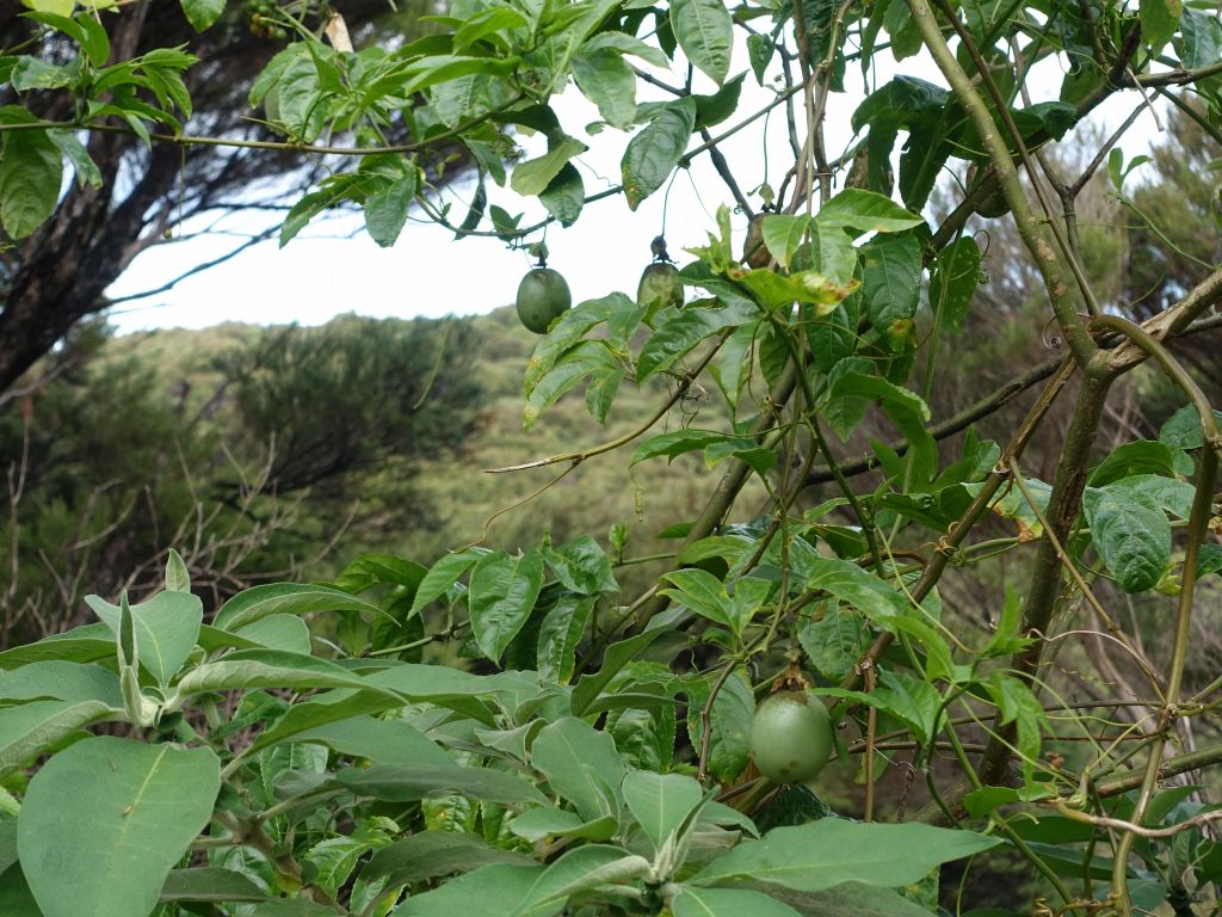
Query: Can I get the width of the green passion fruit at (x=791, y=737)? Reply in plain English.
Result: Somewhere near 0.048 m.
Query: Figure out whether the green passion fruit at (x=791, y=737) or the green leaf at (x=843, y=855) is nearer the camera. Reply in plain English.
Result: The nearer one is the green leaf.
